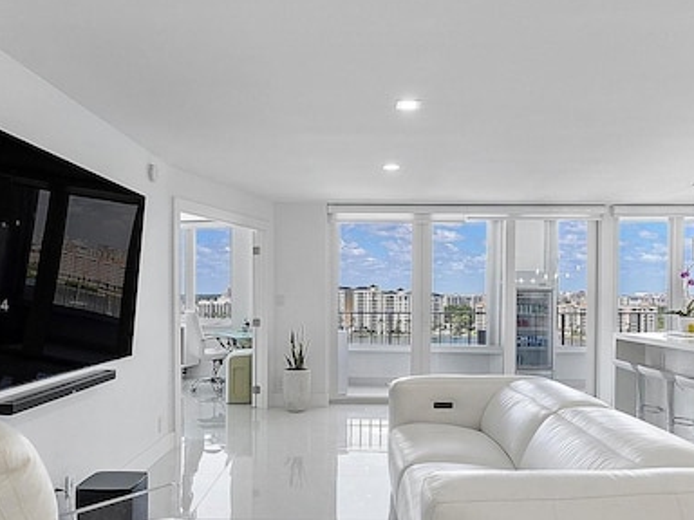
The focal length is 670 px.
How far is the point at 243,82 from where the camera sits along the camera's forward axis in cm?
338

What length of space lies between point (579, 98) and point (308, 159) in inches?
90.3

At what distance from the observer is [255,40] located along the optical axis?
2837 mm

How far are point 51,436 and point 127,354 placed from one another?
2.83 feet

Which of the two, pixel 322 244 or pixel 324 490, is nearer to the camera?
pixel 324 490

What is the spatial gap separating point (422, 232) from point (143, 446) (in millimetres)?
4185

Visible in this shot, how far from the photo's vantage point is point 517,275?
7.87 metres

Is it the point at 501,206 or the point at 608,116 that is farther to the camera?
the point at 501,206

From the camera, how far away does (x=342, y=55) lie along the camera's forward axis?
299 cm

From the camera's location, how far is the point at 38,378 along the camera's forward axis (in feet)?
10.4

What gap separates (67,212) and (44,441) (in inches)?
45.4

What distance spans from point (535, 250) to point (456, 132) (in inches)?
152

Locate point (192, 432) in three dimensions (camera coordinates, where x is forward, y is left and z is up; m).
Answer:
(6.20, 1.44, -1.61)

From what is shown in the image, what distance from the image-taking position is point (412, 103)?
375 centimetres

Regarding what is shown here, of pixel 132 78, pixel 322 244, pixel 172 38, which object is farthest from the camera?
pixel 322 244

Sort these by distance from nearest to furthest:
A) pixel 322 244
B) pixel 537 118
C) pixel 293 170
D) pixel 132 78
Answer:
1. pixel 132 78
2. pixel 537 118
3. pixel 293 170
4. pixel 322 244

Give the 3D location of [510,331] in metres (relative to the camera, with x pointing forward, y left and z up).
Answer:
(7.81, -1.92, -0.84)

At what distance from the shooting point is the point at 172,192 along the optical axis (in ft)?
18.2

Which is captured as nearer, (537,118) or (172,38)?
(172,38)

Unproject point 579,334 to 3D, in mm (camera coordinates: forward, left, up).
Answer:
(7889, -2750, -892)

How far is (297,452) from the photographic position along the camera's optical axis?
5389mm

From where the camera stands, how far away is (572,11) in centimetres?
251

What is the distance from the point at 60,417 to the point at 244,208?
3.73 m
